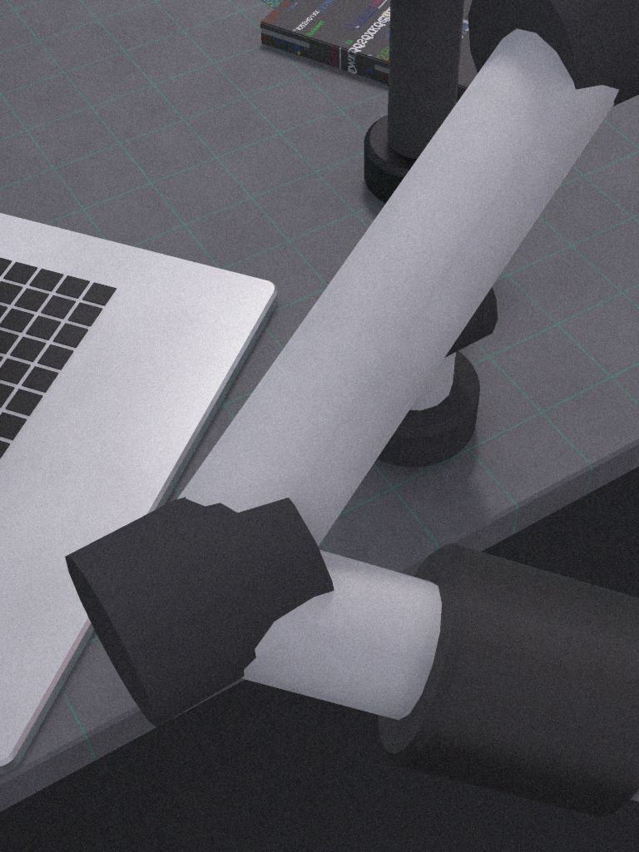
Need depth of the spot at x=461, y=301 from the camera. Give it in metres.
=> 0.377 m
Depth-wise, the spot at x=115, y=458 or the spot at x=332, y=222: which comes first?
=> the spot at x=115, y=458
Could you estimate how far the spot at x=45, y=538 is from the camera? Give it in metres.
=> 0.641 m
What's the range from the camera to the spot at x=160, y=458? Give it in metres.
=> 0.674 m
